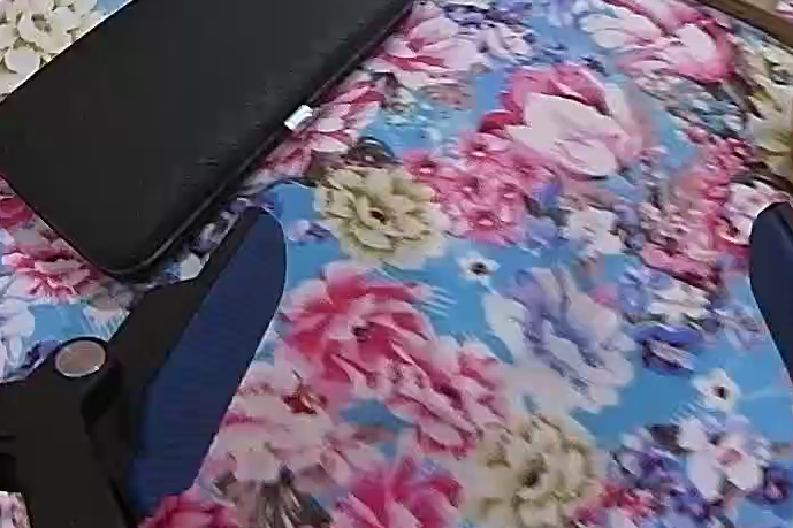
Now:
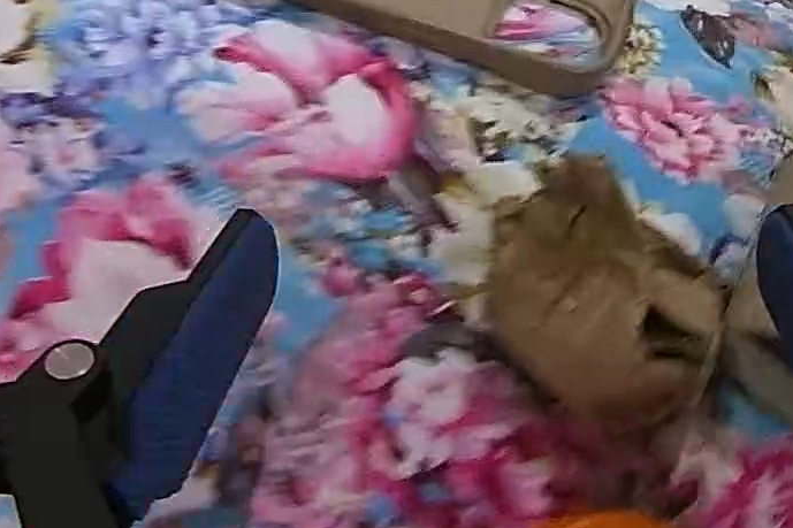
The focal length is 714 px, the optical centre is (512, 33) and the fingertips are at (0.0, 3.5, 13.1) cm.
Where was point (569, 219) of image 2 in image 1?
out of view
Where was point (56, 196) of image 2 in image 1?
[504, 67]
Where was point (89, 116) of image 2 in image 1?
[519, 24]
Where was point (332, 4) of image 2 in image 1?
out of view
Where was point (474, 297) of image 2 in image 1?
[772, 156]
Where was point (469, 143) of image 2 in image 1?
[765, 72]
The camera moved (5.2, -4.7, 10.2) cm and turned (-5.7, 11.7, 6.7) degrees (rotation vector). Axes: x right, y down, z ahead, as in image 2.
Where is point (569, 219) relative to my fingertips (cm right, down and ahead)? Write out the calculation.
Match in image 1: out of view, so can't triangulate
Depth by eye ≈ 12.4 cm
Right of the camera = (x - centre x) × depth / focal length = (569 - 512) × 12.4 / 714 = 1.0 cm
Down from the camera = (y - centre y) × depth / focal length = (219 - 33) × 12.4 / 714 = 3.2 cm
From the fingertips = (right, down, depth) - fingertips = (1.0, 3.2, 12.4) - (0.0, 3.5, 13.1) = (1.0, -0.3, -0.7) cm
Between the fingers? yes
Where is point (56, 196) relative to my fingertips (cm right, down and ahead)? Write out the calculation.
Match in image 1: (504, 67)
Lens distortion: too large to triangulate
Depth by eye ≈ 13.6 cm
Right of the camera ≈ -10.5 cm
Down from the camera ≈ 3.7 cm
From the fingertips = (right, down, depth) - fingertips = (-10.5, 3.7, 13.6) - (0.0, 3.5, 13.1) = (-10.5, 0.2, 0.5) cm
Between the fingers? no
